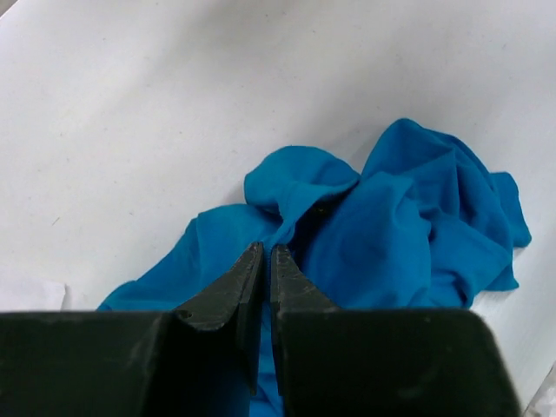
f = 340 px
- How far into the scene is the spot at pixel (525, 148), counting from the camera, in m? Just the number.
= 0.307
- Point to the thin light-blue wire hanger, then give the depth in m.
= No thin light-blue wire hanger in view
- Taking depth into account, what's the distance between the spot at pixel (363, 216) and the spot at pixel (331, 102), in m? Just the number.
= 0.174
